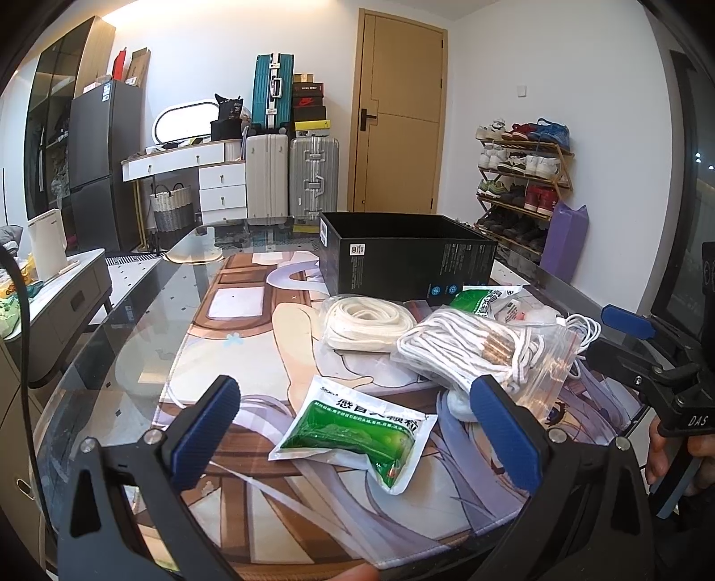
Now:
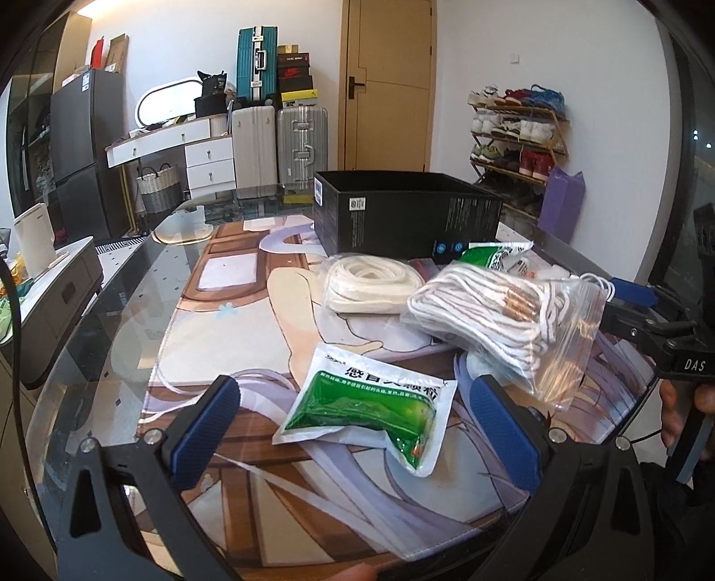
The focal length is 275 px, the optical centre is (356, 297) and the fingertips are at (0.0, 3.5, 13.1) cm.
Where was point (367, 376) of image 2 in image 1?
[356, 407]
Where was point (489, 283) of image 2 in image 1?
[471, 328]
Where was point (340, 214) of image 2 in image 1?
[341, 258]
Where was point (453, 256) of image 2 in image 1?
[446, 298]
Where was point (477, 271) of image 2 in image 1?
[462, 317]
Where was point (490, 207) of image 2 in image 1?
[484, 251]
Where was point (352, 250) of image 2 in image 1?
[351, 291]
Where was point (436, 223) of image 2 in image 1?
[431, 267]
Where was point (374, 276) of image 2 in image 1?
[370, 317]
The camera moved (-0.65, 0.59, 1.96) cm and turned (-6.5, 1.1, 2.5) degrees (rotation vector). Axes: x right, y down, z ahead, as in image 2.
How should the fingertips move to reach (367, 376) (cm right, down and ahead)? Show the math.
In image 1: (356, 407)
Lens distortion: too large to triangulate
Estimated depth: about 13.7 cm
Right of the camera: about 0.6 cm
Down from the camera: about 4.1 cm
From the fingertips = (right, down, depth) - fingertips = (0.6, 4.1, 13.7) - (0.0, 3.5, 13.1) = (0.6, 0.6, 0.6) cm
Between the fingers? yes
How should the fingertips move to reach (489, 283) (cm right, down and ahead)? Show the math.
In image 1: (471, 328)
Lens distortion: too large to triangulate
Estimated depth: about 14.2 cm
Right of the camera: about 7.5 cm
Down from the camera: about -0.8 cm
From the fingertips = (right, down, depth) - fingertips = (7.5, -0.8, 14.2) - (0.0, 3.5, 13.1) = (7.5, -4.3, 1.1) cm
Between the fingers? no
